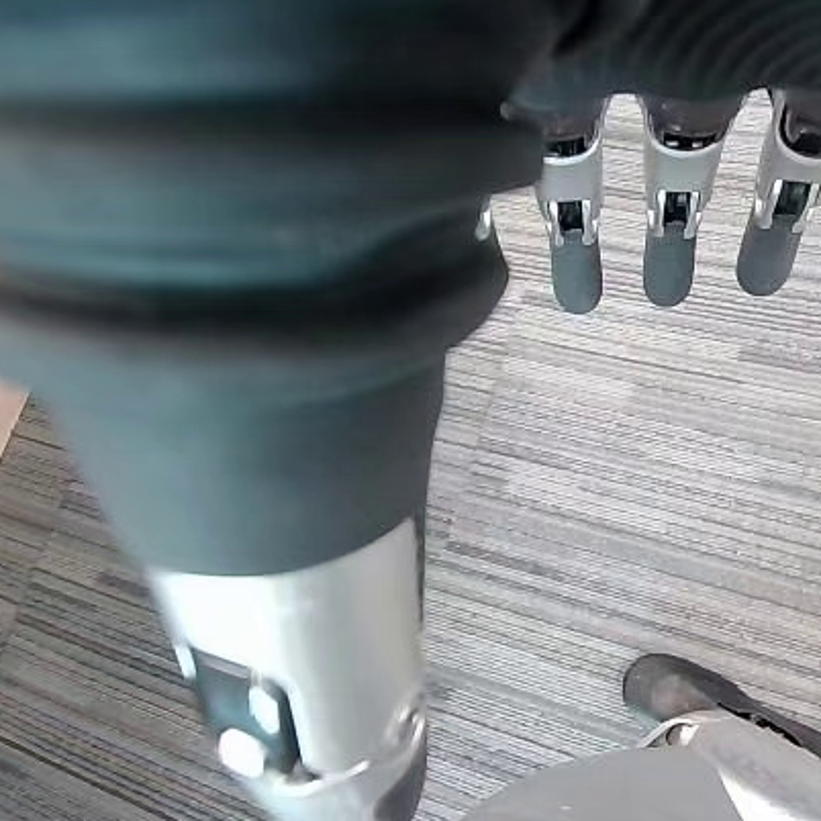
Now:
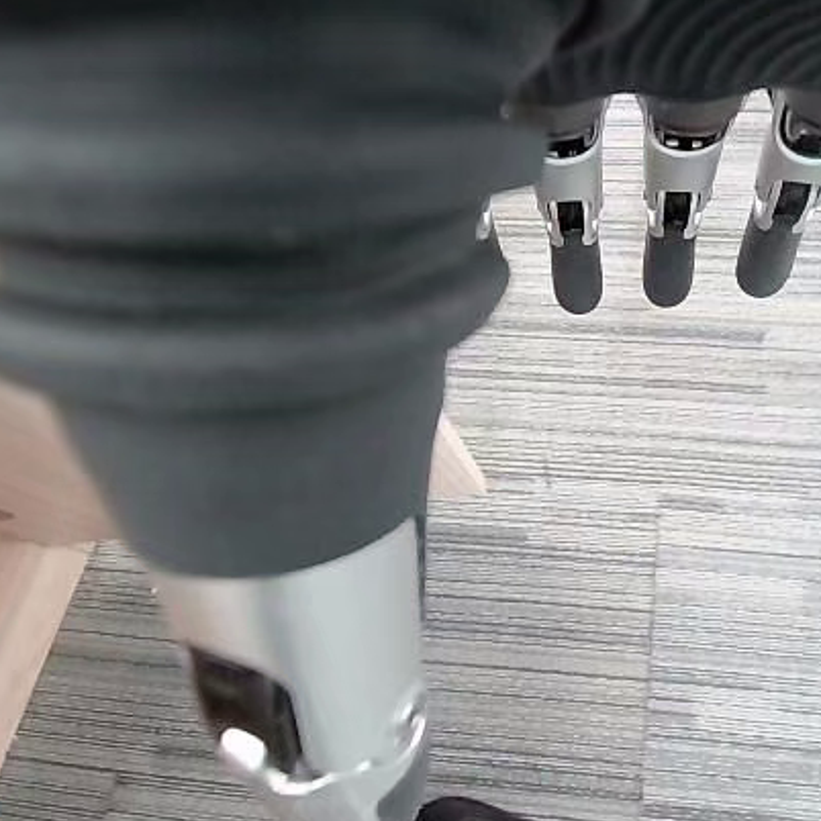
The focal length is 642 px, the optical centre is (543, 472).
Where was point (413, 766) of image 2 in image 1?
on the gripper
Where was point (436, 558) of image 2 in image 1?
hidden
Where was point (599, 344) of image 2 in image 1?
hidden
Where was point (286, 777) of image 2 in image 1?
on the gripper
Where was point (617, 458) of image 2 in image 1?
hidden
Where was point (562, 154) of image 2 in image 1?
on the gripper
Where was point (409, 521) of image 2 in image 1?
on the gripper
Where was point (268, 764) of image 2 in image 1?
on the gripper
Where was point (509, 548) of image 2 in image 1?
hidden
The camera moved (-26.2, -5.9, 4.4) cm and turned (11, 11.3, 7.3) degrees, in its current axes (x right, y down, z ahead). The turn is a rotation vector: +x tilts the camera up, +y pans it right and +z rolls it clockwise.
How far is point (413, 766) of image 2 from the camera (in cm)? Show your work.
Same point in image 1: it moves with the camera, so can't triangulate
Depth ≈ 8.0 cm
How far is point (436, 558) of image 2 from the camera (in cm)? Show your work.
Same point in image 1: hidden, so can't triangulate
Depth ≈ 56.5 cm
